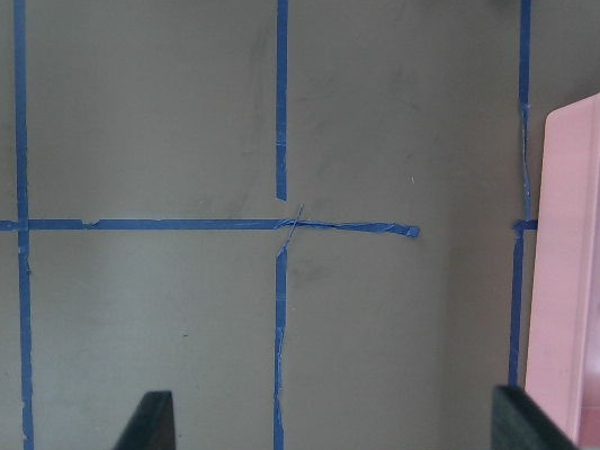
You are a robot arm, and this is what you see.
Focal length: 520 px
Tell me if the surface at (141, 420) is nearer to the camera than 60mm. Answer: No.
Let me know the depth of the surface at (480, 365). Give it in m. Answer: Roughly 0.53m.
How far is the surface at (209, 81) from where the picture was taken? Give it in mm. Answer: Roughly 486mm.
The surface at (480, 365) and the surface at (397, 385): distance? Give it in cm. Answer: Roughly 9cm.
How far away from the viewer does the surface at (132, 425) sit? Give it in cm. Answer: Roughly 12cm.
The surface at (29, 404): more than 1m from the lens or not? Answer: No.
